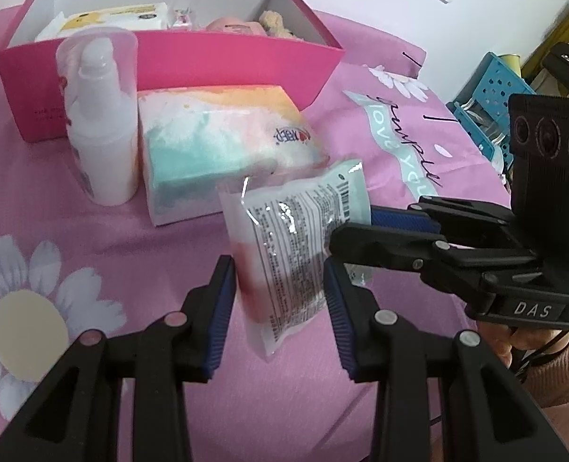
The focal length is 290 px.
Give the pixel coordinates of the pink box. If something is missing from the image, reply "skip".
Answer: column 178, row 61
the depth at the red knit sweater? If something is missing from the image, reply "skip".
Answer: skip
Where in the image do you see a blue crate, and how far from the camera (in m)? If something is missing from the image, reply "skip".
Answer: column 493, row 94, 0.617 metres
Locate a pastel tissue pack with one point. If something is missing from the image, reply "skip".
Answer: column 220, row 146
